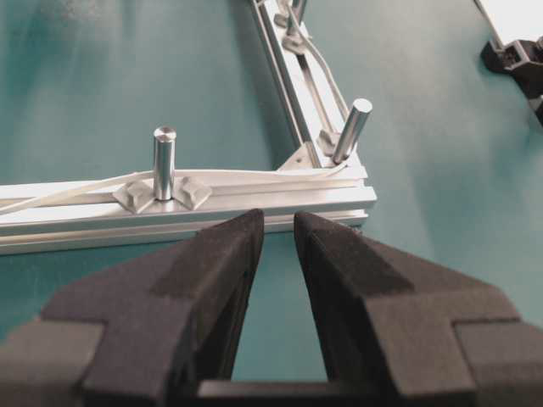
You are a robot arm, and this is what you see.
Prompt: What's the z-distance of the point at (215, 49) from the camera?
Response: I'd say 48.3 centimeters.

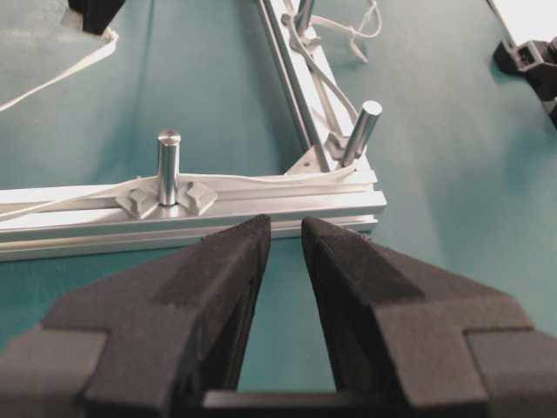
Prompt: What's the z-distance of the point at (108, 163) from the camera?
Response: I'd say 38.3 centimeters.

